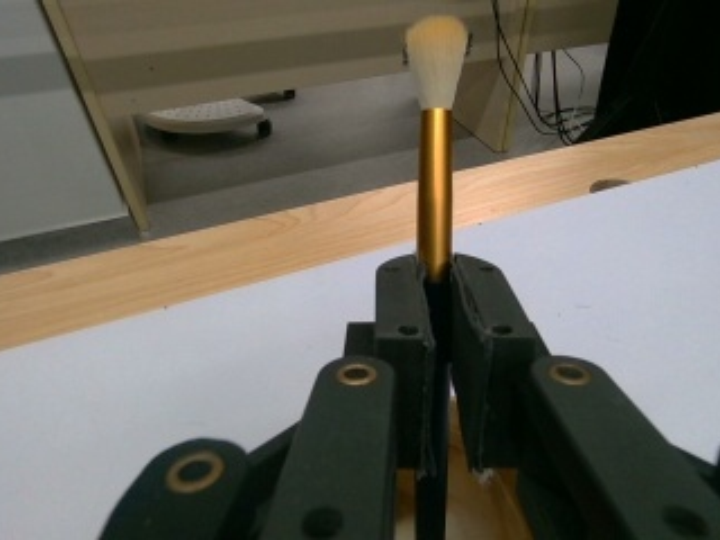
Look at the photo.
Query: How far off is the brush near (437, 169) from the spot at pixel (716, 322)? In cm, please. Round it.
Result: About 24 cm apart.
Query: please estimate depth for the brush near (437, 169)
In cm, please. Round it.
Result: The brush near (437, 169) sits about 9 cm away.
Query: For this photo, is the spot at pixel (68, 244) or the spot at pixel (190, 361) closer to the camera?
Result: The nearer one is the spot at pixel (190, 361).
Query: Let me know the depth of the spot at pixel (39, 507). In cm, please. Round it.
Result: Somewhere near 20 cm.
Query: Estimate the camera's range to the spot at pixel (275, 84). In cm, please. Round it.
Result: About 127 cm from the camera.
